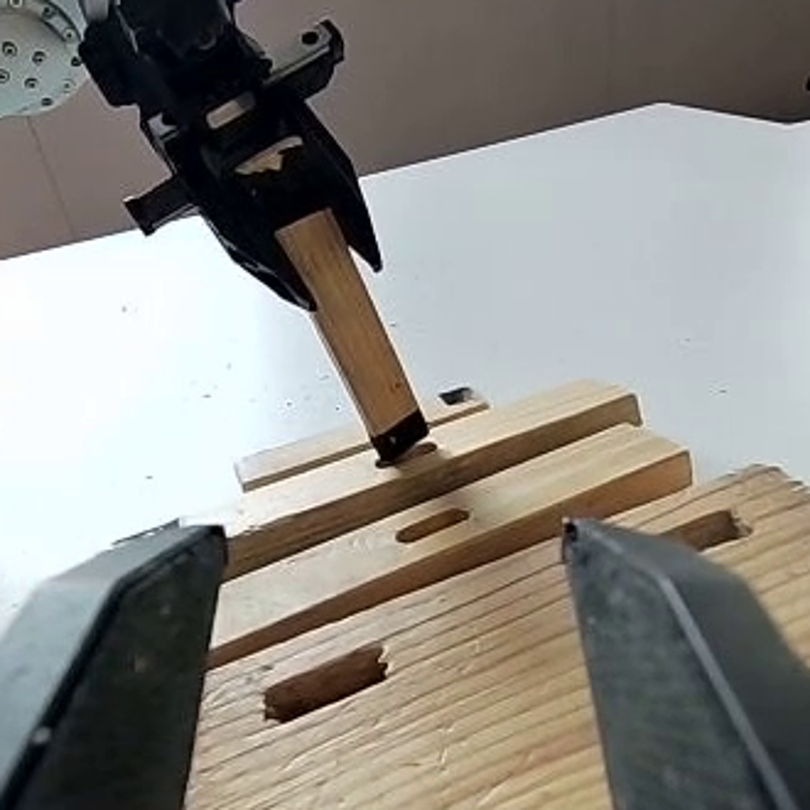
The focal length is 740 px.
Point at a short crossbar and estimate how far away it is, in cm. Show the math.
Pixel: (349, 320)
Endpoints: (302, 218), (407, 451)
Size in the image = √((407 − 302)² + (451 − 218)²) = 256 px
Actual size ≈ 9.9 cm
Depth = focal length × actual size / size in the image = 740 × 9.9 / 256 = 28.6 cm
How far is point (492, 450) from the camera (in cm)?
30.5
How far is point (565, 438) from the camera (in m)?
0.313
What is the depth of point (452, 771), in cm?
18.8
